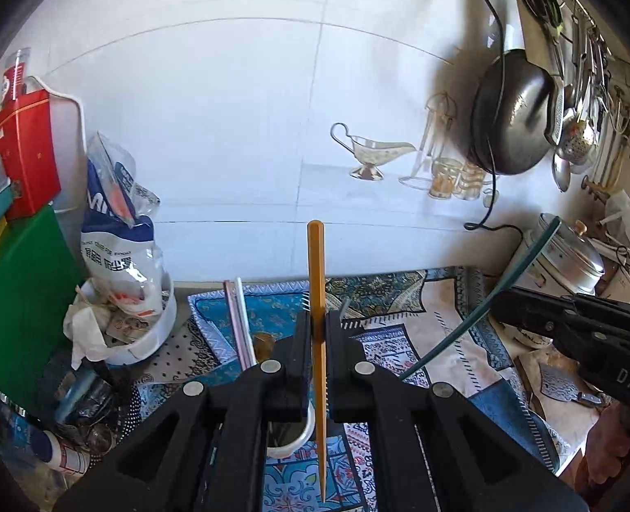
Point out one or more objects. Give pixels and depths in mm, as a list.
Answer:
- white cup (293, 436): 218 mm
- yellow chopstick (316, 278): 125 mm

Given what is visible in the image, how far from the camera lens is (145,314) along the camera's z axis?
280 mm

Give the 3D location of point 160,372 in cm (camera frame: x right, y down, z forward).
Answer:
(-23.0, 17.2, 29.2)

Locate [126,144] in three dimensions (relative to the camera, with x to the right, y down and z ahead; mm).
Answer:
(-265, -155, 252)

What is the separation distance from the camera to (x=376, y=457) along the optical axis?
4.8 centimetres

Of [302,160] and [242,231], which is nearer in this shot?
[302,160]

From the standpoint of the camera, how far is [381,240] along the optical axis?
43.5 centimetres

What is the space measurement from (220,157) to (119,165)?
0.451ft

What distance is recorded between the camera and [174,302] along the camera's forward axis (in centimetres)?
34.5

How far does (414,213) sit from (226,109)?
33.8cm

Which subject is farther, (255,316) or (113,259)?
(255,316)

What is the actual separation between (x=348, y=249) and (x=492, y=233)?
13.80 inches

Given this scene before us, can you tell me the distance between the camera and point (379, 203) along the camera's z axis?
0.387 metres

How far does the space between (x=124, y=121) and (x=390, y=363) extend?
22.11 inches

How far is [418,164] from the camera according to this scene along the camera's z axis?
350 millimetres

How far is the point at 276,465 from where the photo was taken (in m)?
0.243

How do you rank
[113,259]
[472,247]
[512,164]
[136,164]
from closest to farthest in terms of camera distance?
1. [113,259]
2. [136,164]
3. [512,164]
4. [472,247]

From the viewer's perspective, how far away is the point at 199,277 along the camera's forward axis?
16.52 inches
